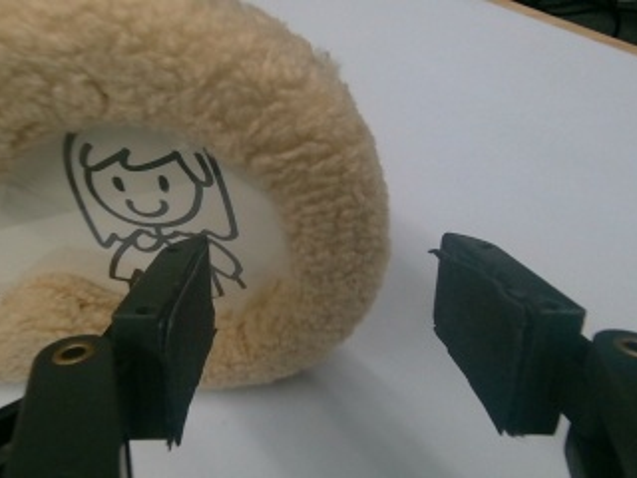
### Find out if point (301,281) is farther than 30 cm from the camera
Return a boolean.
False

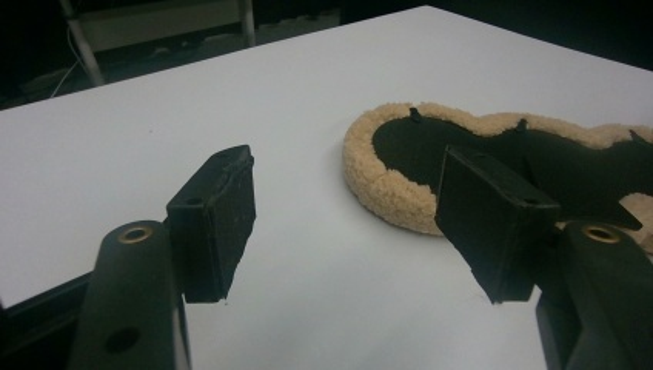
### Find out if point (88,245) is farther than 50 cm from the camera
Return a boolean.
False

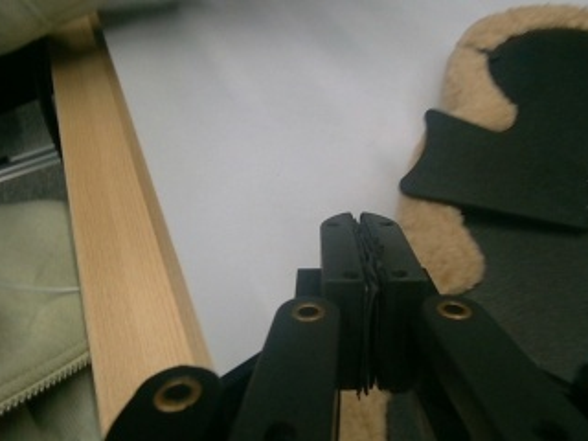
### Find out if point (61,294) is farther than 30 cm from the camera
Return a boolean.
False

